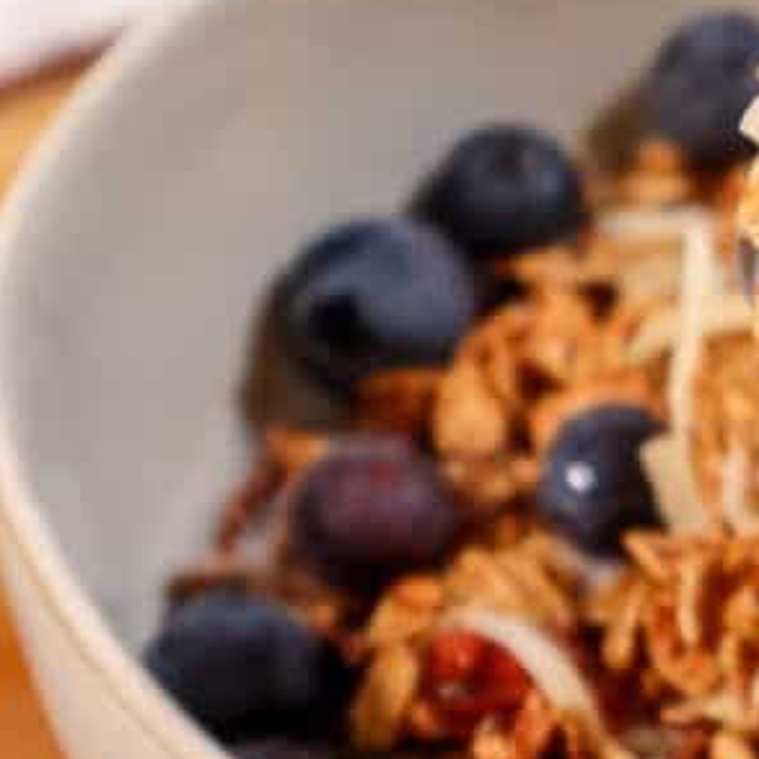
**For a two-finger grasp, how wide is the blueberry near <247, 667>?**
1.5 cm

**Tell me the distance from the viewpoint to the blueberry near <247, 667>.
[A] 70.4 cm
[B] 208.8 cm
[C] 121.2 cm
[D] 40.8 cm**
[D] 40.8 cm

